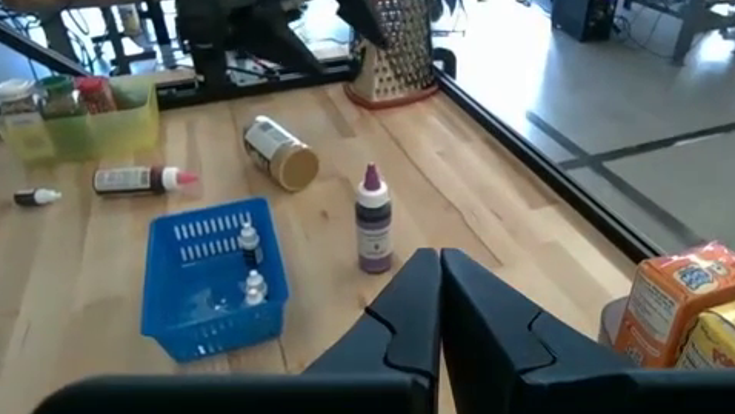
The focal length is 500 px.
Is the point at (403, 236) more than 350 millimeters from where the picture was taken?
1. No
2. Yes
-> 2
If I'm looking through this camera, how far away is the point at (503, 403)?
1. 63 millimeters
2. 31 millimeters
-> 1
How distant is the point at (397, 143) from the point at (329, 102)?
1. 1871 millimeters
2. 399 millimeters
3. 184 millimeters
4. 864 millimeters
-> 3
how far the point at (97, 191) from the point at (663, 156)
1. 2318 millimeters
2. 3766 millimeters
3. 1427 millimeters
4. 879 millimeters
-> 1
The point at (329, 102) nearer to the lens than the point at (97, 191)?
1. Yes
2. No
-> 2
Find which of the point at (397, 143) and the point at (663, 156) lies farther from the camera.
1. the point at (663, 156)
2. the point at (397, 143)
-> 1
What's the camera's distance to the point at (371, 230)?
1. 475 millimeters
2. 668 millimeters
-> 1
